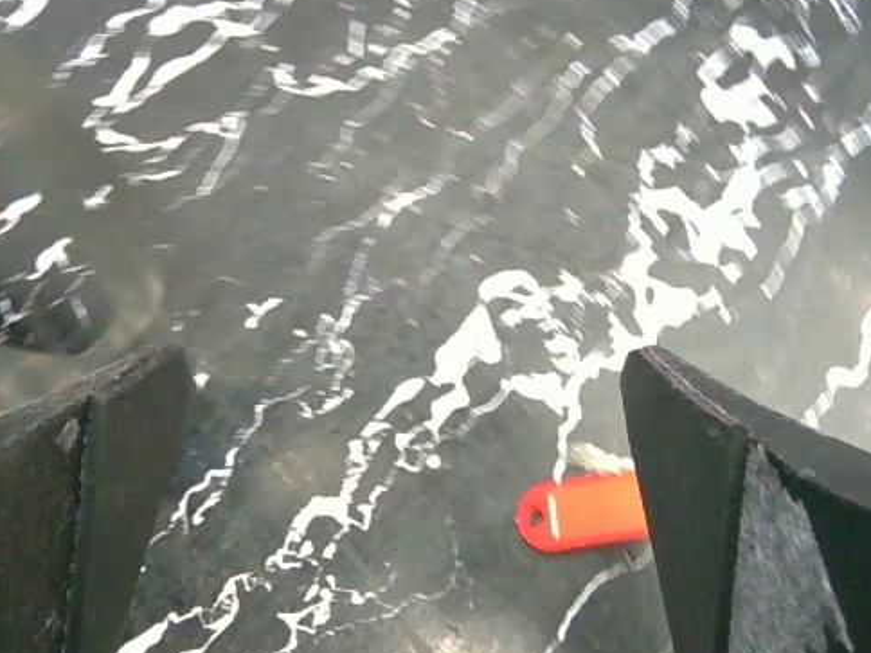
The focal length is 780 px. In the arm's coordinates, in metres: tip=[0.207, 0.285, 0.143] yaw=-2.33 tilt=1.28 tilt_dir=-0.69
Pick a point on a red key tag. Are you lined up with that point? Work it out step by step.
Red key tag: pixel (576, 513)
Where the gripper would land, going straight down: (510, 464)
Offset right in the image ≈ 0.021 m
Offset up in the image ≈ -0.018 m
Image right, in the arm's axes = (cos(yaw), sin(yaw)) = (cos(-2.33), sin(-2.33)) = (-0.688, -0.725)
Image up, in the arm's axes = (-sin(yaw), cos(yaw)) = (0.725, -0.688)
Move = offset right * image right + offset up * image up = 0.021 * (-0.688, -0.725) + (-0.018) * (0.725, -0.688) = (-0.027, -0.003) m
Goal = tip + move = (0.207, 0.285) + (-0.027, -0.003) = (0.180, 0.282) m
Length of the move = sqrt((-0.027)^2 + (-0.003)^2) = 0.027 m
Lined up (within 0.02 m)? 0.027 >= 0.02, so no
